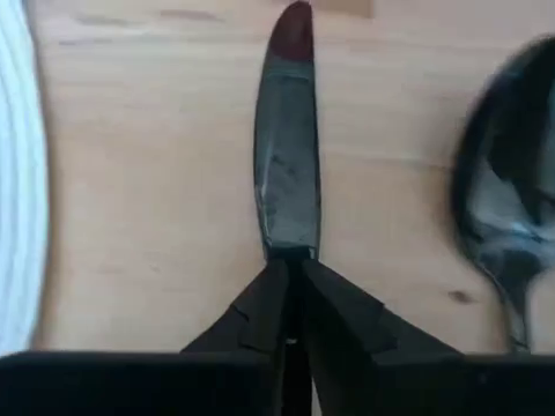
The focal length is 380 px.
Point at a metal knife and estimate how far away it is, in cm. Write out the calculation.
Position in the image: (288, 151)
Endpoints: (255, 131), (317, 130)
Apparent size = sqrt((317 - 255)^2 + (131 - 130)^2) = 62 px
Actual size: about 1.9 cm
Depth = focal length * actual size / apparent size = 380 * 1.9 / 62 = 11.6 cm
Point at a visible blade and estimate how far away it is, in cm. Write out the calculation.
Position in the image: (288, 245)
Endpoints: (255, 132), (317, 129)
Apparent size = sqrt((317 - 255)^2 + (132 - 129)^2) = 62 px
Actual size: about 1.9 cm
Depth = focal length * actual size / apparent size = 380 * 1.9 / 62 = 11.6 cm
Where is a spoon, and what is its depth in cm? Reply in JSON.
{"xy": [533, 173], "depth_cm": 11.0}
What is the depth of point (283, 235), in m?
0.11
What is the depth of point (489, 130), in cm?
10.9
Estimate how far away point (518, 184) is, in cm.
11.0
